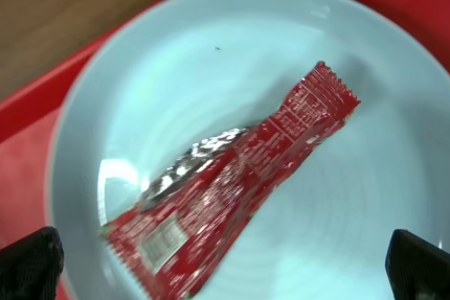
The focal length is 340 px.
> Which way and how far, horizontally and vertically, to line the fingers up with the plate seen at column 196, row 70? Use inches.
Move 0.5 inches left and 1.1 inches up.
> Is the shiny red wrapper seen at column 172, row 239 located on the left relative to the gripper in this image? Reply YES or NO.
YES
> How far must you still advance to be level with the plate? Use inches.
2.9 inches from the fingertips.
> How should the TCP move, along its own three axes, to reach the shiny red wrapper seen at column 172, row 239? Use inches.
Move 0.9 inches left, 1.6 inches down and 1.7 inches forward.
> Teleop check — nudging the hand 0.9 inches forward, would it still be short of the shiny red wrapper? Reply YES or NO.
YES
